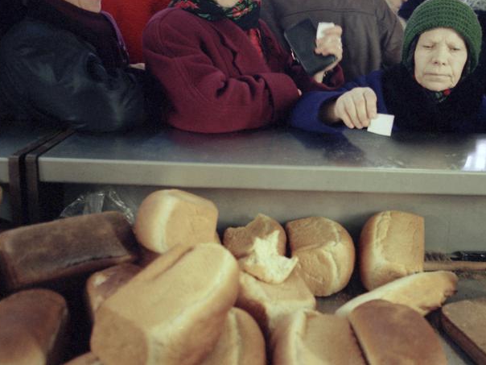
Prompt: How far back from the lens is the plastic bag, in centimeters?
Response: Around 116.3 cm

